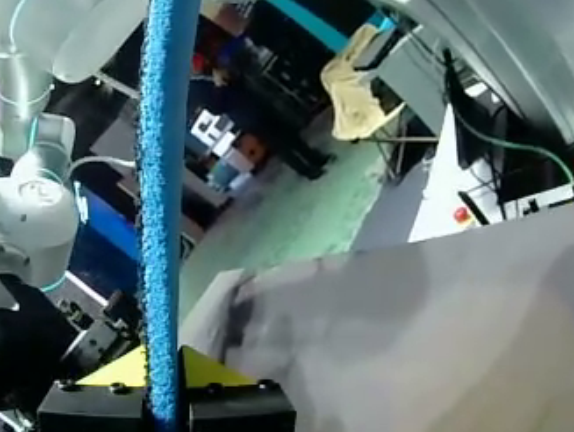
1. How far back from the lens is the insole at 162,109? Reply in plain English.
Along the camera's viewing axis, the insole at 162,109 is 6.3 centimetres out.
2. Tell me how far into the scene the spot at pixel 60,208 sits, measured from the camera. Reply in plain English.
Relative to the camera, the spot at pixel 60,208 sits at a depth of 31.0 centimetres.
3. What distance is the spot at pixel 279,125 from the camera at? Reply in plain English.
Judging by eye, the spot at pixel 279,125 is 352.9 centimetres from the camera.
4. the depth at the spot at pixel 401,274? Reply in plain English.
The spot at pixel 401,274 has a depth from the camera of 34.9 centimetres.
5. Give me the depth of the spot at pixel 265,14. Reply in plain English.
The estimated depth of the spot at pixel 265,14 from the camera is 452.7 centimetres.
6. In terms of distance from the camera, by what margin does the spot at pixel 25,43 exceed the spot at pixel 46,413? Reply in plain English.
The distance from the camera to the spot at pixel 25,43 minus the distance to the spot at pixel 46,413 comes out to 21.6 centimetres.
